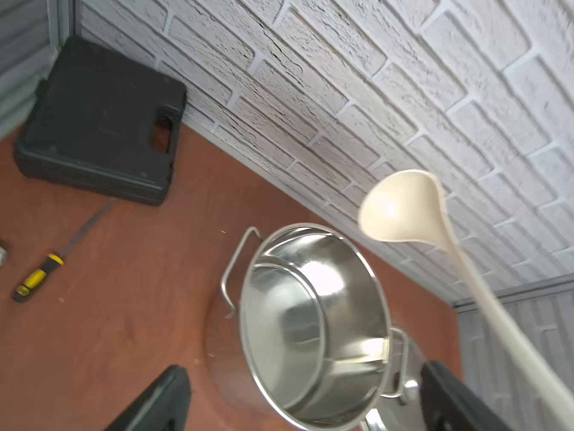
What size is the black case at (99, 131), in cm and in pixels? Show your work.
True size ≈ 22.8 cm
Opposite edges: (86, 189), (118, 53)
Size in pixels = √((118 - 86)² + (189 - 53)²) = 140 px
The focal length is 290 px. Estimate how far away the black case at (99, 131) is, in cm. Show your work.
Depth = focal length · true size / size in pixels = 290 · 22.8 / 140 = 47.2 cm
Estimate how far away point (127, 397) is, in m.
0.381
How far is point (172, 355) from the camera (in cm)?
42.8
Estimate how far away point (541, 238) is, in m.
0.669
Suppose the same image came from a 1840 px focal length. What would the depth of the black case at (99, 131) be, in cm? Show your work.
Depth = focal length · true size / size in pixels = 1840 · 22.8 / 140 = 299.7 cm
